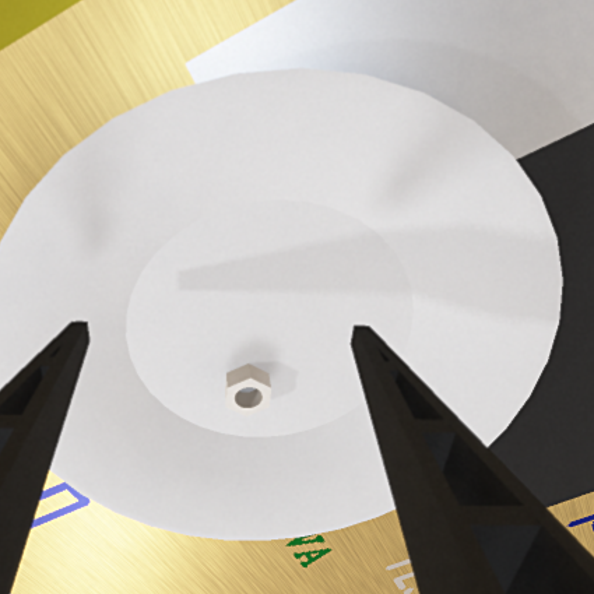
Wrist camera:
So how far away from us is the plate at (x=276, y=285) in this picture? Roughly is fine.
5 inches.
Please report the distance between the fingertips and the surface at (x=357, y=172). Roughly is fine.
2 inches.
fingertips to the nut at (x=250, y=397) under 0.9 inches? Answer yes or no.
No.
Is the surface at (x=320, y=477) less than 2 inches from the gripper's fingertips? Answer yes or no.
No.
